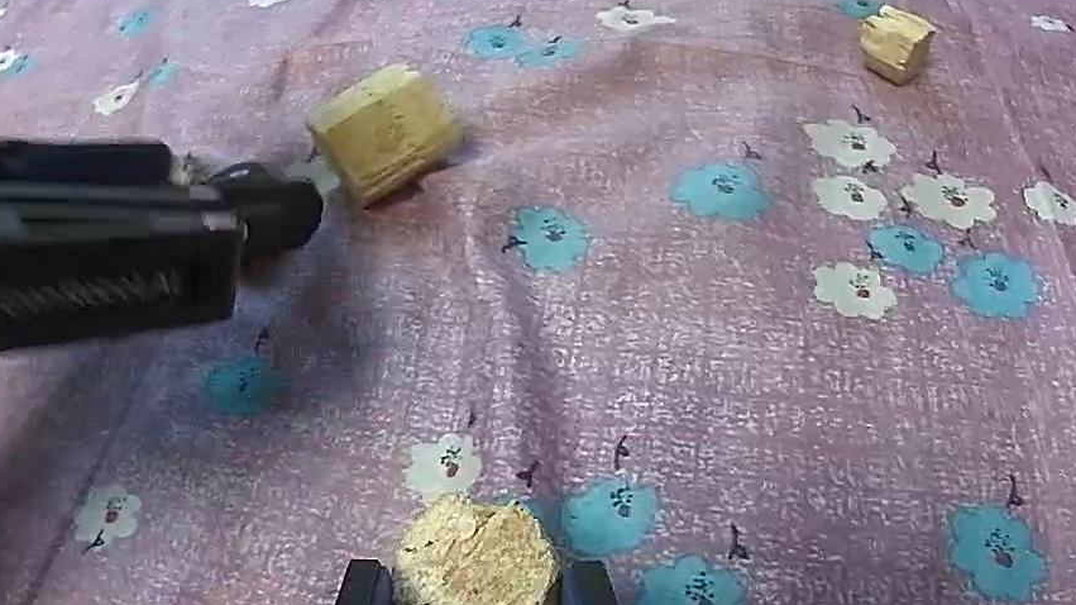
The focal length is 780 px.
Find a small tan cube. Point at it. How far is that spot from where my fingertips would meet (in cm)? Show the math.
Where the fingertips would meet: pixel (472, 595), depth ~ 12.9 cm
Small tan cube: pixel (385, 128), depth ~ 20.0 cm
Forward = object depth - fingertip depth = 20.0 - 12.9 = 7.1 cm
Right of the fingertips ~ -2.3 cm
Down from the fingertips ~ -10.4 cm
Total distance = sqrt(forward**2 + right**2 + down**2) = sqrt(7.1**2 + (-2.3)**2 + (-10.4)**2) = 12.8 cm
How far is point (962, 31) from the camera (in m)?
0.227
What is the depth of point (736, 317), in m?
0.171
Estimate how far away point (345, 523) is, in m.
0.158
